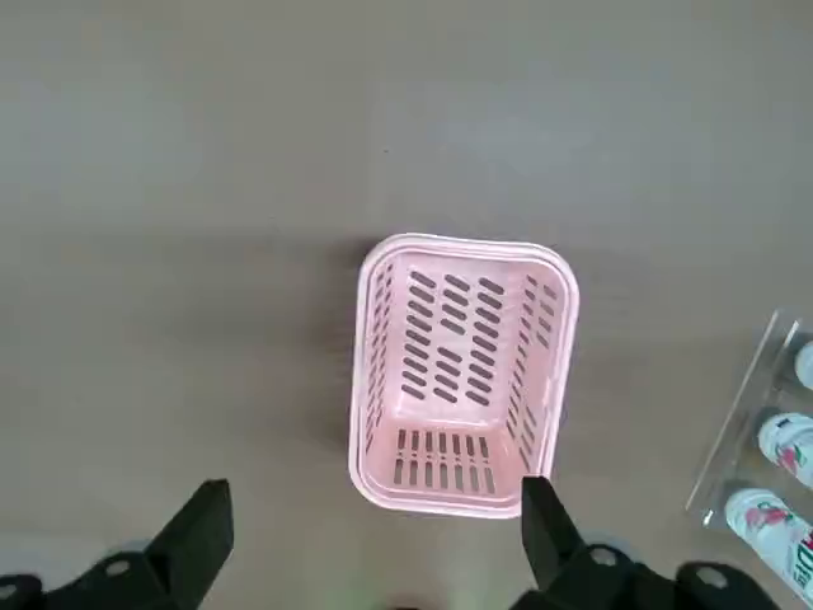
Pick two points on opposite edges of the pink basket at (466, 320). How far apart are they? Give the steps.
True size: about 19.7 cm
Edge pixels: (355, 367), (564, 385)
Size in pixels = sqrt((564 - 355)^2 + (385 - 367)^2) = 210 px
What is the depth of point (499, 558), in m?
0.68
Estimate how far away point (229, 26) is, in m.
0.54
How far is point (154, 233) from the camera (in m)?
0.60
